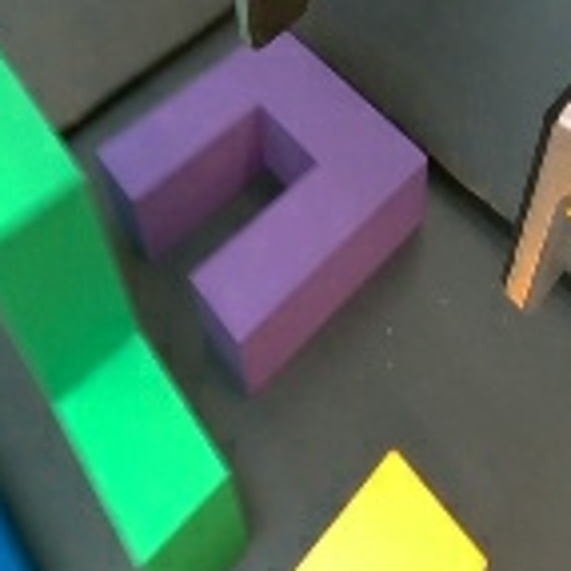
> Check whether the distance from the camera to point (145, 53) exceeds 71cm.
No
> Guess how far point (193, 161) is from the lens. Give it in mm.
269mm
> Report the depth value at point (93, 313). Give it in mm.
192mm
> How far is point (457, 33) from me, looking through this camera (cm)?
27.9cm
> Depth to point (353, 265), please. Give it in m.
0.254m
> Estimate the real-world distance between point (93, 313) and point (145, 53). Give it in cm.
17.0cm
